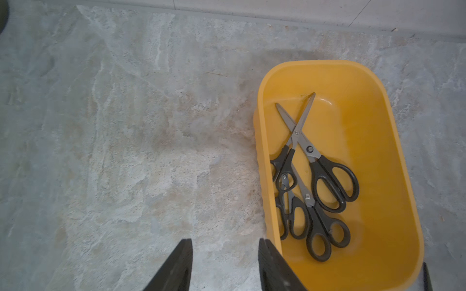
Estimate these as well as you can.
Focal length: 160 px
(1) gripper pushed 0.08 m where it points... still short of the long scissors @ 322,166?
Solution: Yes.
(2) Compute the lateral displacement of the long scissors @ 322,166 from the center of the fingertips. In m, please.
Solution: Right by 0.137 m.
